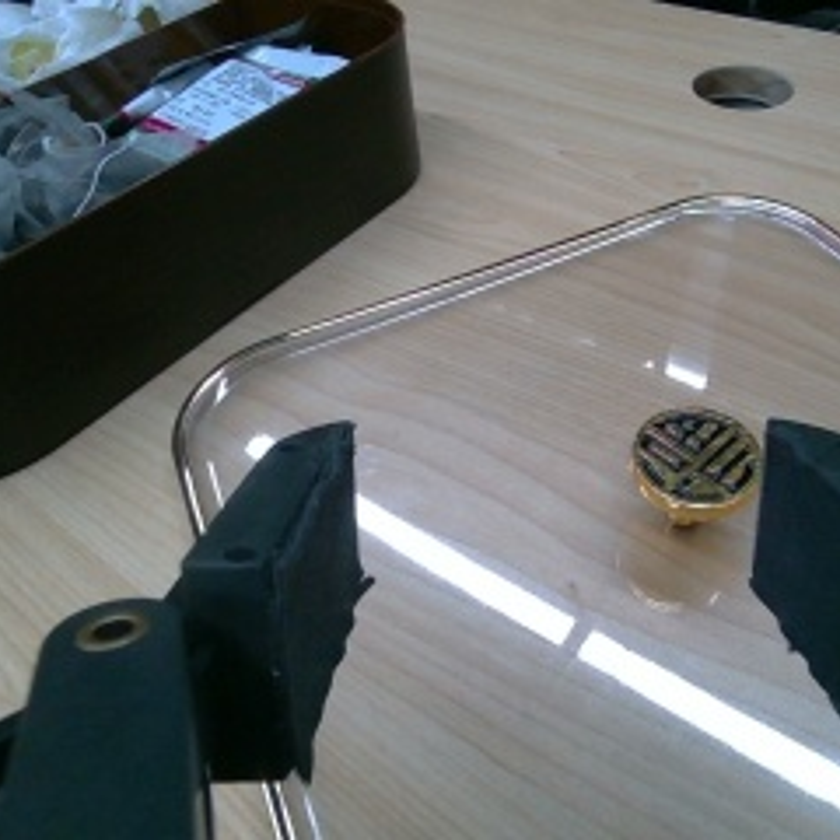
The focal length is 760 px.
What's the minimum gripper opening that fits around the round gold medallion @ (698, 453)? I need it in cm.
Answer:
3.3 cm.
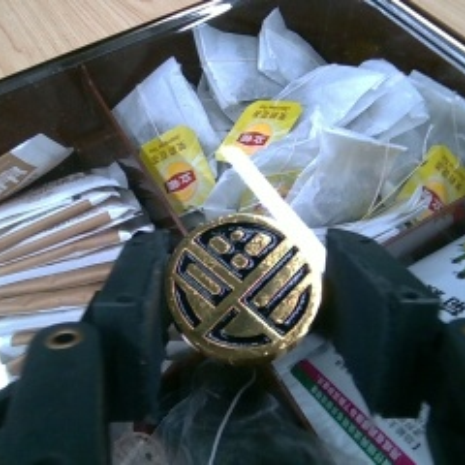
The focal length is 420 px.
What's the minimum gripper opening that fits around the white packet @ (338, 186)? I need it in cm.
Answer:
2.4 cm.
